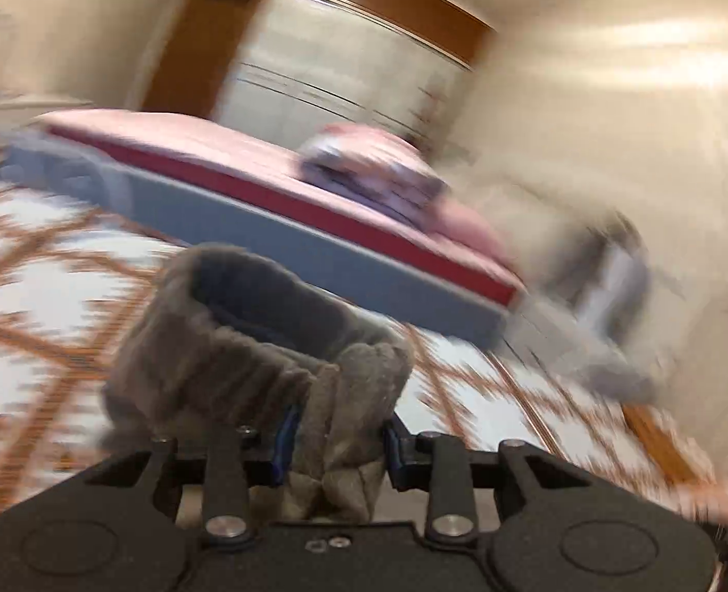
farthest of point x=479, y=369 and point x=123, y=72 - Point x=123, y=72.
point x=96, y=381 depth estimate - 24.4cm.
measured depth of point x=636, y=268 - 116.8cm.
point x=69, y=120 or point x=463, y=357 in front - Point x=463, y=357.
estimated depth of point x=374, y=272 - 119.2cm.
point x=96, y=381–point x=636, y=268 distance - 155.1cm.
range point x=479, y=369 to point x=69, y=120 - 137.9cm.
